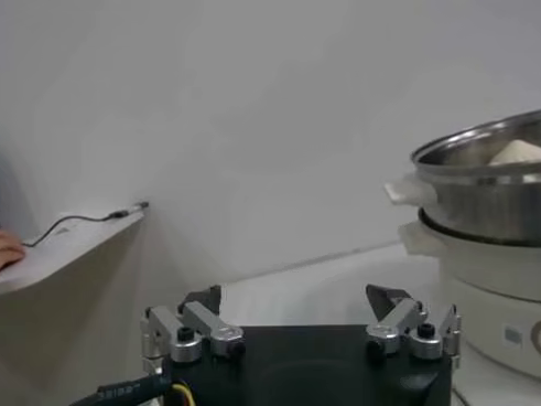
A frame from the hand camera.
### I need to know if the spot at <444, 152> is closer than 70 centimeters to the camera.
yes

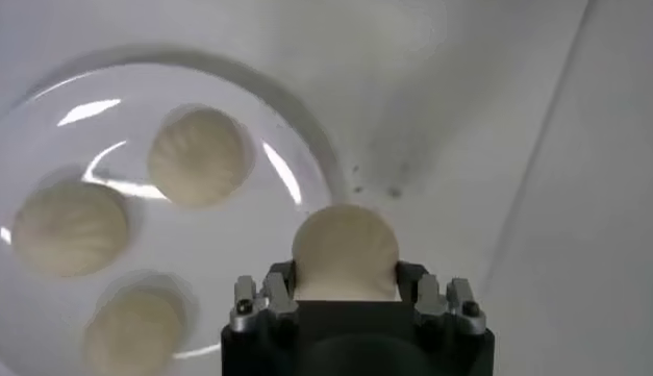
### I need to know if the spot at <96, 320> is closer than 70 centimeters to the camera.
yes

